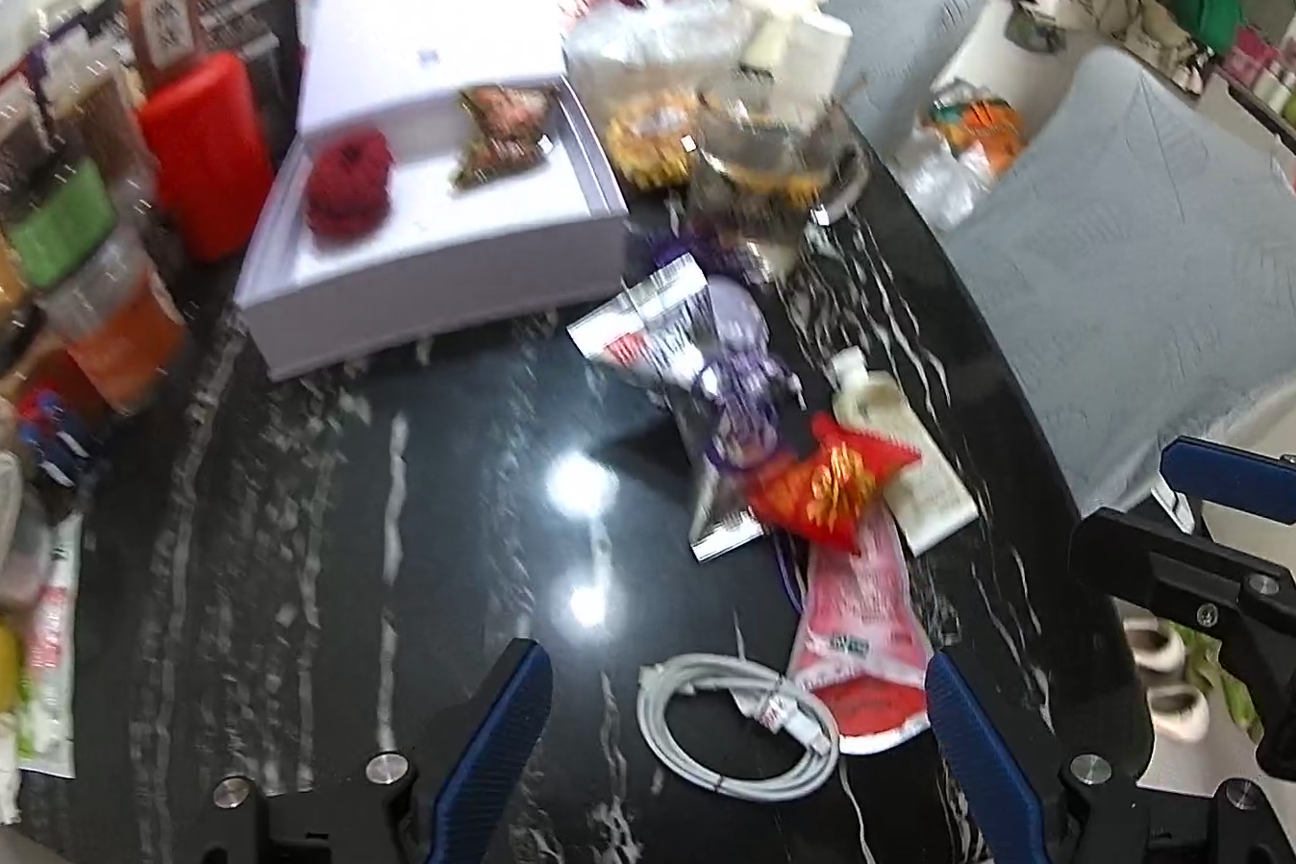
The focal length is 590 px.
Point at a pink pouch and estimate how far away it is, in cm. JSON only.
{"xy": [857, 638], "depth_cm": 23.4}
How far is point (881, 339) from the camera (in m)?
0.347
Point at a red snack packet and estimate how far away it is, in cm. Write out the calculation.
Position in the image: (828, 494)
Endpoints: (790, 532), (862, 430)
Span in pixels = √((862 - 790)² + (532 - 430)²) = 125 px
Physical span ≈ 5.6 cm
Depth = focal length · physical span / span in pixels = 590 · 5.6 / 125 = 26.4 cm
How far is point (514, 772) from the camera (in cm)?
9.1
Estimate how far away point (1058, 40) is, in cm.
140.1
